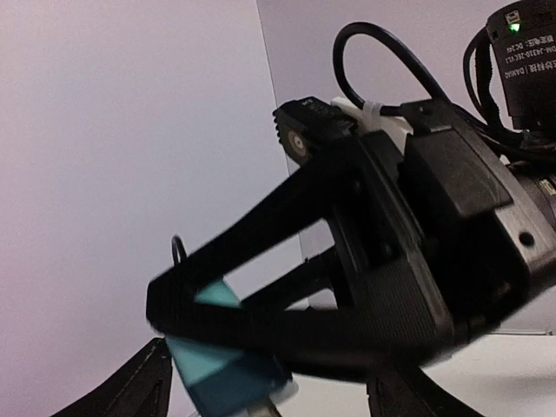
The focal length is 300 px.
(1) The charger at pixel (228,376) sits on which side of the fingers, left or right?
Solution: left
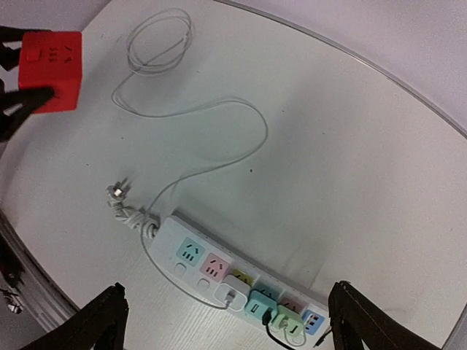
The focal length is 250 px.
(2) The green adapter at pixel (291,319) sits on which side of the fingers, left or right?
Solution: right
